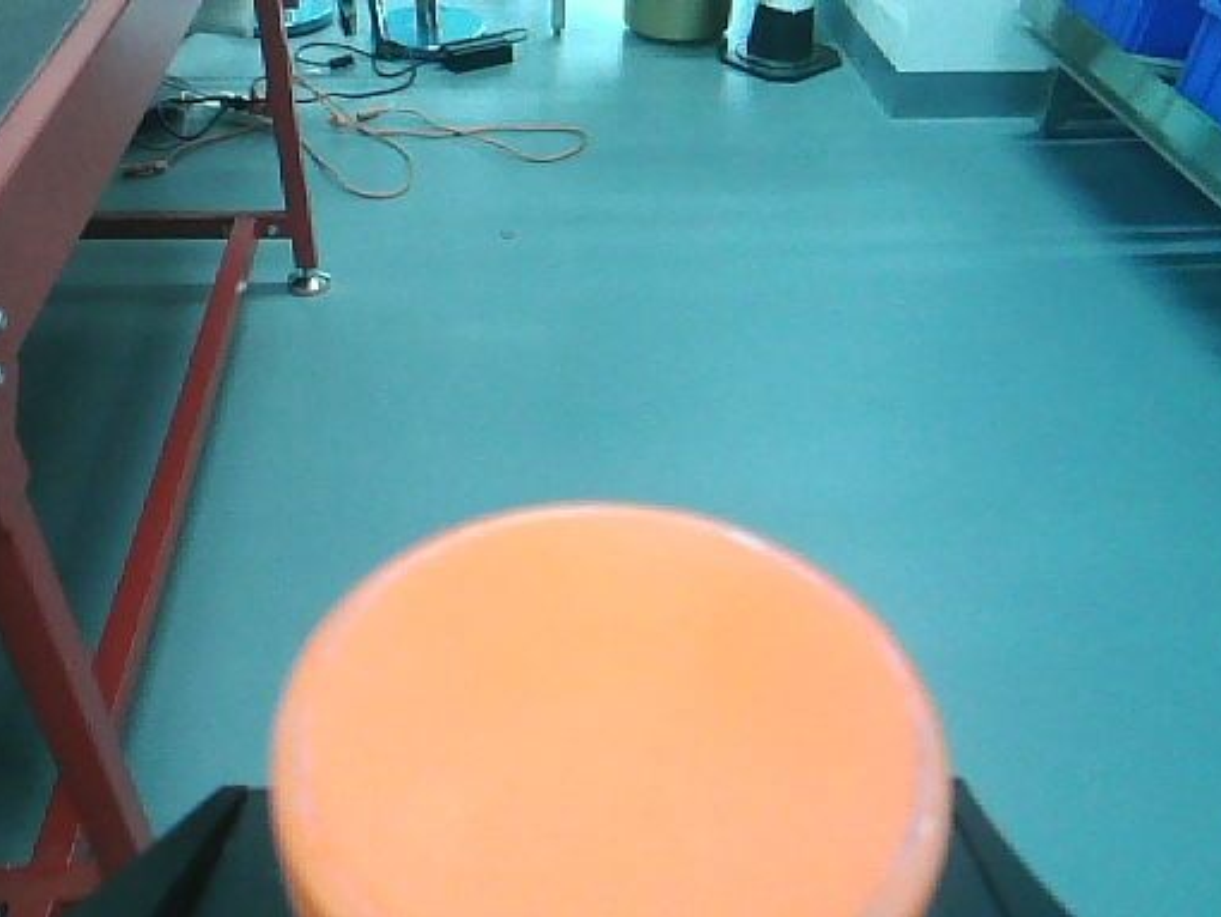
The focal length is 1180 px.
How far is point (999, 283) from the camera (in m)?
2.169
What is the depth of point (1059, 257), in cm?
224.1
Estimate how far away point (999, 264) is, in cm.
221.9
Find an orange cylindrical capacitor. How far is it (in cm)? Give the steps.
Pixel: (614, 745)
Edge pixels: (274, 826), (949, 826)
Size in the image = 949 - 274 = 675 px
Real size ~ 4.9 cm
Distance = focal length * real size / size in the image = 1180 * 4.9 / 675 = 8.6 cm
